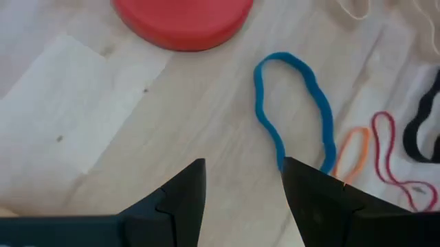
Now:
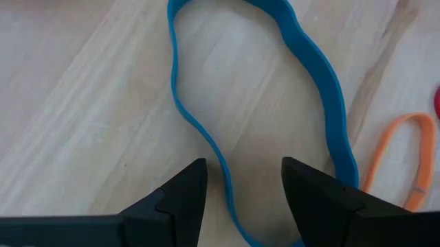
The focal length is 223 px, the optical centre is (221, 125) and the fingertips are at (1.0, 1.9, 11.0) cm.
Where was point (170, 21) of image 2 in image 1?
[258, 71]
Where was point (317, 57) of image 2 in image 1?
[321, 97]
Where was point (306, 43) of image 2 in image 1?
[317, 88]
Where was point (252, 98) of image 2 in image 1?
[290, 114]
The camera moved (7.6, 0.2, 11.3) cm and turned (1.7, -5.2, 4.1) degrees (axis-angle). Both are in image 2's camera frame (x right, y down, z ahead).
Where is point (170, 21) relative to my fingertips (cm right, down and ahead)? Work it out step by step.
Same point in image 1: (258, 71)
Lens distortion: small
Without the rotation = (258, 71) rotated by (-1.7, 5.2, -4.1) degrees = (275, 74)
Disparity in x = 275 − 170 = 105 px
Pixels from centre = 275 − 221 = 54 px
Depth = (focal length × move right − pixels from centre × move ahead) / disparity = (223 × 7.6 − 54 × 11.3) / 105 = (1694.8 − 610.2) / 105 = 1084.6 / 105 = 10.3 cm
Right of the camera = (x − centre x) × depth / focal length = (170 − 221) × 10.3 / 223 = -2.4 cm
Down from the camera = (y − centre y) × depth / focal length = (21 − 125) × 10.3 / 223 = -4.8 cm
Offset = (right, down, depth) − fingertips = (-2.4, -4.8, 10.3) − (1.0, 1.9, 11.0) = (-3.4, -6.7, -0.7) cm
Would the fingertips close on that exact spot? no
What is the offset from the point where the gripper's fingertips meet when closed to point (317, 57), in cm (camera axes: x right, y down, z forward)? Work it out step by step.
Same point in image 1: (321, 97)
Lens distortion: small
Without the rotation = (321, 97) rotated by (-1.7, 5.2, -4.1) degrees = (344, 94)
Disparity in y = 94 − 57 = 37 px
Pixels from centre = 94 − 125 = -31 px
Depth = (focal length × move down − pixels from centre × move ahead) / disparity = (223 × 0.2 − (-31) × 11.3) / 37 = (44.6 − (-350.3)) / 37 = 394.9 / 37 = 10.7 cm
Right of the camera = (x − centre x) × depth / focal length = (317 − 221) × 10.7 / 223 = 4.6 cm
Down from the camera = (y − centre y) × depth / focal length = (57 − 125) × 10.7 / 223 = -3.3 cm
Offset = (right, down, depth) − fingertips = (4.6, -3.3, 10.7) − (1.0, 1.9, 11.0) = (3.6, -5.2, -0.3) cm
Would the fingertips close on that exact spot? no
